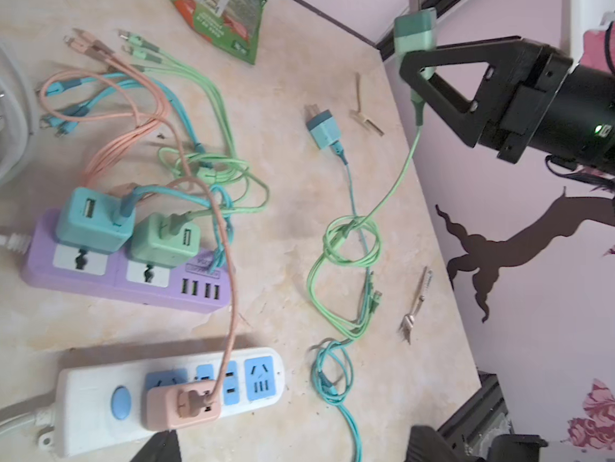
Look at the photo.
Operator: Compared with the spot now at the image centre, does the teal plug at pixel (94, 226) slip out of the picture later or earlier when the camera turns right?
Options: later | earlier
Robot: earlier
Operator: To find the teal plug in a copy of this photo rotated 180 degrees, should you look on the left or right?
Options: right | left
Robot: right
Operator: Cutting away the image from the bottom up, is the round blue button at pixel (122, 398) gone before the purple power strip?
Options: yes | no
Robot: yes
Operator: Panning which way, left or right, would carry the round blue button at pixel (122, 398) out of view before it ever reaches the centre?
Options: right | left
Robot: right
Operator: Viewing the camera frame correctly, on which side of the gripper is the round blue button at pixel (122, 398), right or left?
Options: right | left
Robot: left
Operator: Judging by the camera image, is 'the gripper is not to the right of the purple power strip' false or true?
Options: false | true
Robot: false
